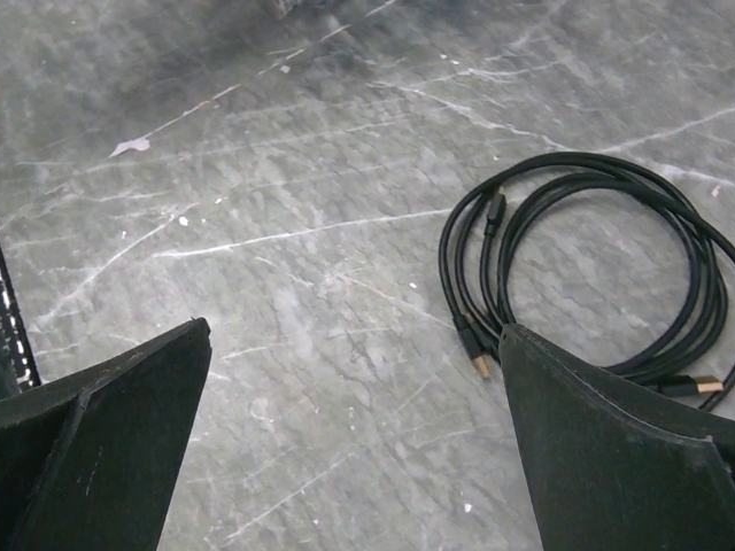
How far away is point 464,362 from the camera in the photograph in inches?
11.98

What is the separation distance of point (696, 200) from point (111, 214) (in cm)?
40.5

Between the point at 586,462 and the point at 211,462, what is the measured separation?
0.27 m

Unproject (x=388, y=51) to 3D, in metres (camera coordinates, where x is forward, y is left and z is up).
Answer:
(0.380, -0.016, 0.172)

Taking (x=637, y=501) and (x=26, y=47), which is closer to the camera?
(x=637, y=501)

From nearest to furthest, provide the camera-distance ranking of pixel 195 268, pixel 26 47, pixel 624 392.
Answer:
1. pixel 624 392
2. pixel 195 268
3. pixel 26 47

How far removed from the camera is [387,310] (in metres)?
0.32

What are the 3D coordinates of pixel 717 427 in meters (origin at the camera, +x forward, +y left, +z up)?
(0.072, -0.051, -0.022)

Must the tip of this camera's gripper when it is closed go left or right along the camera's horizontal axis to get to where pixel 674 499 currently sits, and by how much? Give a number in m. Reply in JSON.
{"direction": "right", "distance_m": 0.044}

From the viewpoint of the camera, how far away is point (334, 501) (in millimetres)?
291

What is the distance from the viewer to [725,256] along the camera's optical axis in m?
0.30

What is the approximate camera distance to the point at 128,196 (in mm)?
372

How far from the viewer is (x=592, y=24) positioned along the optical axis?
0.36 metres

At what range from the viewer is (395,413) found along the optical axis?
301 millimetres

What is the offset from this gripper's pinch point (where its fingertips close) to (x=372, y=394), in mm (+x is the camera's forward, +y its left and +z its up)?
(156, -8, -55)

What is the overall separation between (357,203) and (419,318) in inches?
3.60

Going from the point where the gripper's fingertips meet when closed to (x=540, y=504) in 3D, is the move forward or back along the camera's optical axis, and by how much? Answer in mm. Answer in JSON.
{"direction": "back", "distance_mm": 35}

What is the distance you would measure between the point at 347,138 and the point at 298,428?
0.20 m

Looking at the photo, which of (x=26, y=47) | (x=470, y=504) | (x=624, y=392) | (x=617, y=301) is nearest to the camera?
(x=624, y=392)

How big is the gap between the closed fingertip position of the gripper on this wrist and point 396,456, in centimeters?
17.0

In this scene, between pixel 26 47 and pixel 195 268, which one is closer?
pixel 195 268

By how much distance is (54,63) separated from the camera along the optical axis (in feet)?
1.39

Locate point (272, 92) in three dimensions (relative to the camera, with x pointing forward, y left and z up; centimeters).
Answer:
(38.3, 7.3, 14.1)

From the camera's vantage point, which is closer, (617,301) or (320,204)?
(617,301)

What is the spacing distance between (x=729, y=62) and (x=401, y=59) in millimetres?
229

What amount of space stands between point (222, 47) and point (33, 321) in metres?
0.25

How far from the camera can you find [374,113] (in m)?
0.36
